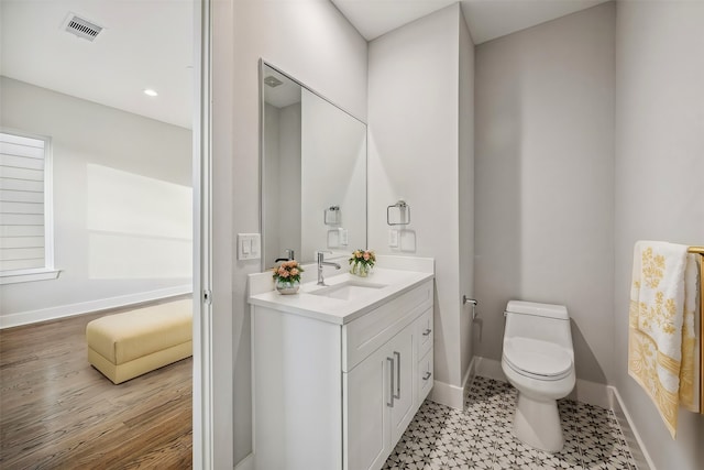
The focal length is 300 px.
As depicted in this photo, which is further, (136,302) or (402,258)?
(136,302)

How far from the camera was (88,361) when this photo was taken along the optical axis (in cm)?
252

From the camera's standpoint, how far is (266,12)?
1.48 m

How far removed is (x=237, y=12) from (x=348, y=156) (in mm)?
1079

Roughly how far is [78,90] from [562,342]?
18.1 ft

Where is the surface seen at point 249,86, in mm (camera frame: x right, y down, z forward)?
(-488, -704, 1399)

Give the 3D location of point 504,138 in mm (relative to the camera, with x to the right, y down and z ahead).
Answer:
(1200, -762, 2324)

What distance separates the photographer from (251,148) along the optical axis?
1415mm

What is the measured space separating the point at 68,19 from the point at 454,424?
4.01m

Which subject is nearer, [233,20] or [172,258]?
[233,20]

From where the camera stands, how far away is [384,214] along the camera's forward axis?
2.27 meters

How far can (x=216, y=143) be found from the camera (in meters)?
1.23

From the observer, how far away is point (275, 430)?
132cm

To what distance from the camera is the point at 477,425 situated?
5.93 ft

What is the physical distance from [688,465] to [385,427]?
1.09m

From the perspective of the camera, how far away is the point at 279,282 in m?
1.42

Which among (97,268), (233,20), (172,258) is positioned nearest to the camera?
(233,20)

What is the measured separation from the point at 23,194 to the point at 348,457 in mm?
4640

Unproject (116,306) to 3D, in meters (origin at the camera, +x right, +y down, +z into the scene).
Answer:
(-3.31, 1.00, 4.14)

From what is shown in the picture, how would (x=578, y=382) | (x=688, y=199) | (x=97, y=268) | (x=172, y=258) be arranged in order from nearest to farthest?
(x=688, y=199) → (x=578, y=382) → (x=97, y=268) → (x=172, y=258)

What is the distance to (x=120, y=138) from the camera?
4.16 meters

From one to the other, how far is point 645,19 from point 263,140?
1981mm

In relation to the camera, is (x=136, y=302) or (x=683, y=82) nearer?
(x=683, y=82)
